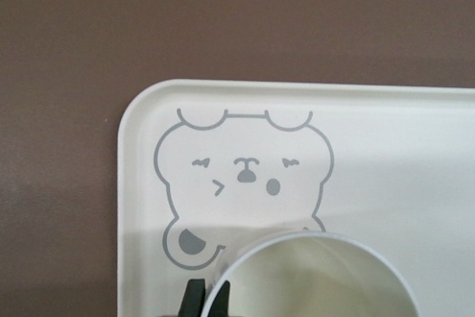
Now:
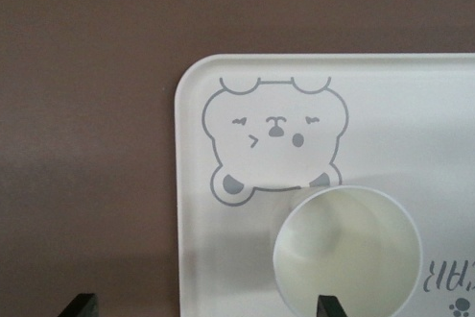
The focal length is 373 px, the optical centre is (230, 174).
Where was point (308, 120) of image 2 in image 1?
[285, 163]
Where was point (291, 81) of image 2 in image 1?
[265, 115]
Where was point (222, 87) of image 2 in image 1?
[180, 121]
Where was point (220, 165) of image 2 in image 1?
[175, 218]
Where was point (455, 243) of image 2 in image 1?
[461, 313]
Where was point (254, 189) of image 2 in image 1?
[219, 248]
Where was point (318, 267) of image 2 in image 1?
out of view
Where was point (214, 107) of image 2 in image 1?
[169, 144]
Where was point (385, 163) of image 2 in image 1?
[377, 216]
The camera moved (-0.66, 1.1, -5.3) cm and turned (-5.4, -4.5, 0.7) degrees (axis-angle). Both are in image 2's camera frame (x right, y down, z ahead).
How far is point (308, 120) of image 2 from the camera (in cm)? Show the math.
Match in image 1: (285, 163)
Lens distortion: small
Corrected for the turn = (285, 163) rotated by (5.4, 4.5, -0.7) degrees = (316, 126)
Shift in x = 316 - 308 = 8 px, too small to triangulate
Estimated depth ≈ 26.3 cm
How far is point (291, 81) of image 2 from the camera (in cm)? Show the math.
Match in image 1: (265, 115)
Lens distortion: small
Corrected for the turn = (265, 115) rotated by (5.4, 4.5, -0.7) degrees = (295, 77)
Shift in x = 295 - 291 = 4 px, too small to triangulate
Estimated depth ≈ 26.0 cm
